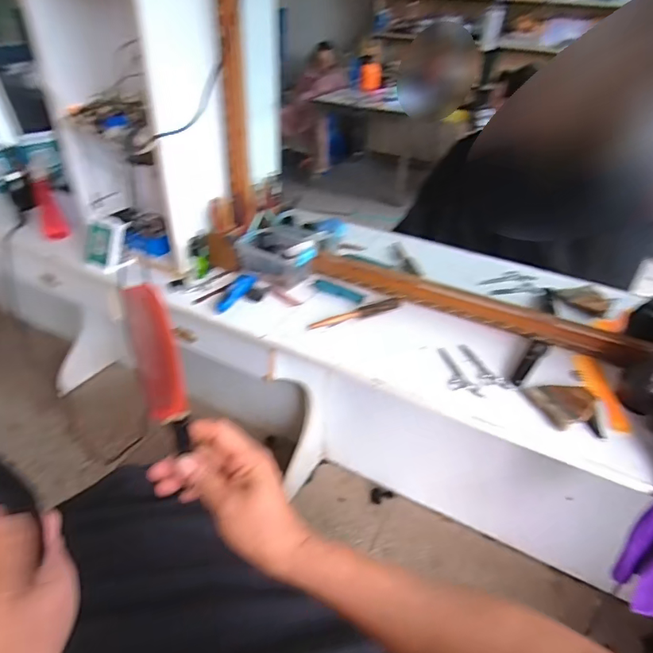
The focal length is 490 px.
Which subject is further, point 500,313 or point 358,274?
point 358,274

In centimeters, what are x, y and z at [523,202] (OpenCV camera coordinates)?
(74.2, -46.7, 182.8)

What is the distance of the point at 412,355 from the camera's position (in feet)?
3.57

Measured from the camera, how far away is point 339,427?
1693 mm

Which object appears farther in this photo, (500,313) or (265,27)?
(265,27)

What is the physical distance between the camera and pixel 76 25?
117.8 cm

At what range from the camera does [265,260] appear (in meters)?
1.28

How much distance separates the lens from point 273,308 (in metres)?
1.24

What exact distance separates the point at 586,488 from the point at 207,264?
1.19m

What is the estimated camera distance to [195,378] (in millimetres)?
1746

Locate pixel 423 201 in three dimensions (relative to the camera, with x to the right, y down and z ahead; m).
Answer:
(0.404, -0.519, 2.016)

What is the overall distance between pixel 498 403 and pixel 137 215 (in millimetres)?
1106

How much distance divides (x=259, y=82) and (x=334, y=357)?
2.781 ft

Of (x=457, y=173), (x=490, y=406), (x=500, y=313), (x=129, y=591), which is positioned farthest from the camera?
(x=457, y=173)

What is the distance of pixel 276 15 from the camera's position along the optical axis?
4.330 feet

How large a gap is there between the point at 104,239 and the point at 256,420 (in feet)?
2.64

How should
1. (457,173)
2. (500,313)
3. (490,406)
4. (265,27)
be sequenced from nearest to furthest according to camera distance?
(490,406) → (500,313) → (265,27) → (457,173)

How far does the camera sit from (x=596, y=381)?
1050 millimetres

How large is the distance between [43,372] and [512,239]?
1.89 meters

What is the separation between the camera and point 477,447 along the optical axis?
4.910 feet

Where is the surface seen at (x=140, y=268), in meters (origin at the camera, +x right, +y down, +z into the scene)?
(-0.479, -0.150, 1.250)

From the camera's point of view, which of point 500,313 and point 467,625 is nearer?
point 467,625

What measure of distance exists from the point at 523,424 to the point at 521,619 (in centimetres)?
65.5
